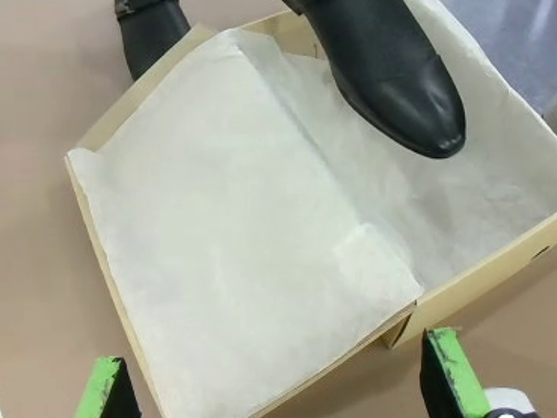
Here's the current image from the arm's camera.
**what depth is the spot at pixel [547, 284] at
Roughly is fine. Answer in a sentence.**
The camera is separated from the spot at pixel [547, 284] by 46 centimeters.

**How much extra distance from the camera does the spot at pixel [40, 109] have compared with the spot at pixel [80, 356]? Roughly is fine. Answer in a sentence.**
The spot at pixel [40, 109] is farther from the camera than the spot at pixel [80, 356] by 18 centimeters.

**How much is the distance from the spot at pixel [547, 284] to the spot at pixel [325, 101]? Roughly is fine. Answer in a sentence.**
The straight-line distance between the spot at pixel [547, 284] and the spot at pixel [325, 101] is 27 centimeters.

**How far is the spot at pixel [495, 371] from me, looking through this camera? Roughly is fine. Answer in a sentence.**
From the viewpoint of this photo, the spot at pixel [495, 371] is 43 centimeters away.

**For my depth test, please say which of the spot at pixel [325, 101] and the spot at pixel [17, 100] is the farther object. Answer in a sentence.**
Comparing how far the spot at pixel [325, 101] and the spot at pixel [17, 100] are from the camera, the farther is the spot at pixel [17, 100].

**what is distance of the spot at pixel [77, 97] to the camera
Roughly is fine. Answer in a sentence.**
Judging by eye, the spot at pixel [77, 97] is 68 centimeters from the camera.

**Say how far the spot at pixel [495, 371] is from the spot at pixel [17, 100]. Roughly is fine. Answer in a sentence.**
The straight-line distance between the spot at pixel [495, 371] and the spot at pixel [17, 100] is 67 centimeters.

